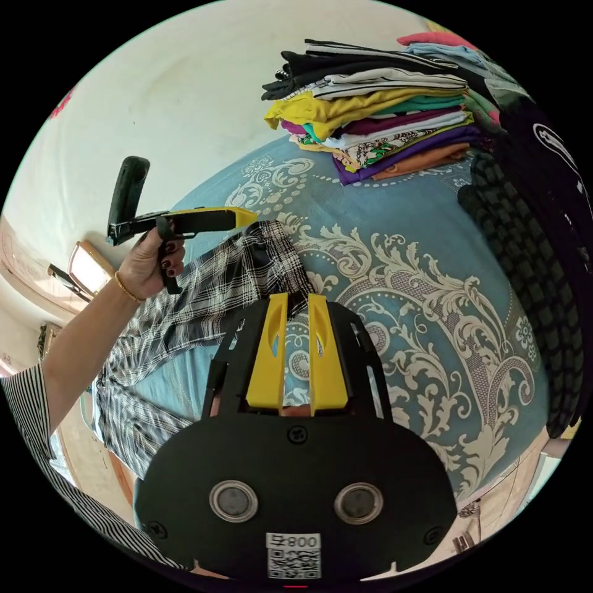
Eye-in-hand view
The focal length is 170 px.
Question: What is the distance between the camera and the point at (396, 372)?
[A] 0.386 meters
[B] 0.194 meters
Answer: [B]

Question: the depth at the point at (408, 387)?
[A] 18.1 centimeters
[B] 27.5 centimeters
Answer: [A]

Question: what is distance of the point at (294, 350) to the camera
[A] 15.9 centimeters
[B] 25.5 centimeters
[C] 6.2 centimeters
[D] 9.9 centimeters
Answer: [B]

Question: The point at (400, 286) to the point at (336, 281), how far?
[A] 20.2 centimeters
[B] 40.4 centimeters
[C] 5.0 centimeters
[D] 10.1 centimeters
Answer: [D]

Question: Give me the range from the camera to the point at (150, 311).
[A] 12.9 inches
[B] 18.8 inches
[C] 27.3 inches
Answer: [B]

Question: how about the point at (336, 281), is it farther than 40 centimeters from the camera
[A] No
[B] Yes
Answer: [A]

